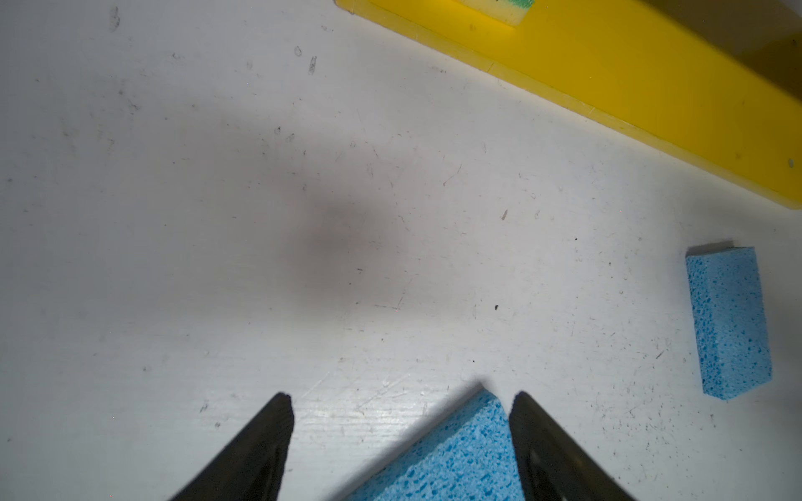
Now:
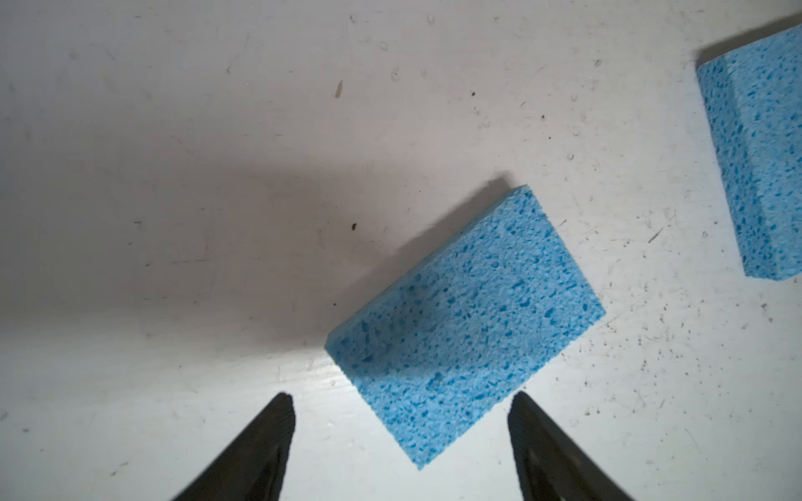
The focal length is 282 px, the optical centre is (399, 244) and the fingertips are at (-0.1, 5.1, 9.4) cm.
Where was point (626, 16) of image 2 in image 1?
[655, 217]
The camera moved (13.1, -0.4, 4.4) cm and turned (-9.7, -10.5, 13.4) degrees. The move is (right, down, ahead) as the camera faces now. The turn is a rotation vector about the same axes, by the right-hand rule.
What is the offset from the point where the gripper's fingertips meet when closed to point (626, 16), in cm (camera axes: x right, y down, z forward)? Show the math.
In image 1: (655, 217)
Lens distortion: small
Without the rotation = (655, 217) rotated by (9.7, 10.5, -13.4) degrees = (765, 72)
Shift in x = 765 - 626 = 139 px
Pixels from centre = 765 - 399 = 366 px
Depth = (focal length * move right - pixels from centre * move ahead) / shift = (282 * 13.1 - 366 * 4.4) / 139 = (3694.2 - 1610.4) / 139 = 2083.8 / 139 = 15.0 cm
Right of the camera ≈ 12.2 cm
Down from the camera ≈ -11.4 cm
From the fingertips = (right, down, depth) - fingertips = (12.2, -11.4, 15.0) - (-0.1, 5.1, 9.4) = (12.3, -16.5, 5.6) cm
Between the fingers? no
